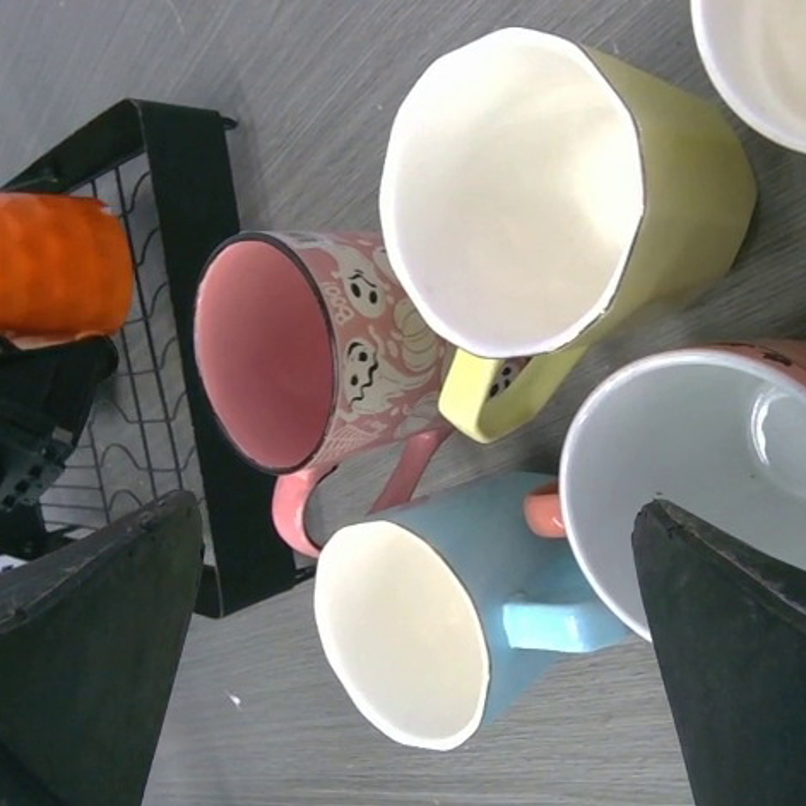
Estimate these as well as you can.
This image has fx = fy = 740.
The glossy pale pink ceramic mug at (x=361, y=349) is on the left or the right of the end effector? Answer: Confirmed: left.
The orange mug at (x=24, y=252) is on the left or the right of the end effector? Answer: Confirmed: left.
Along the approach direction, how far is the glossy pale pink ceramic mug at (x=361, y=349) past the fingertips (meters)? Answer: That'd be 0.093m.
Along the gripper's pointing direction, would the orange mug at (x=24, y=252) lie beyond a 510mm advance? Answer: No
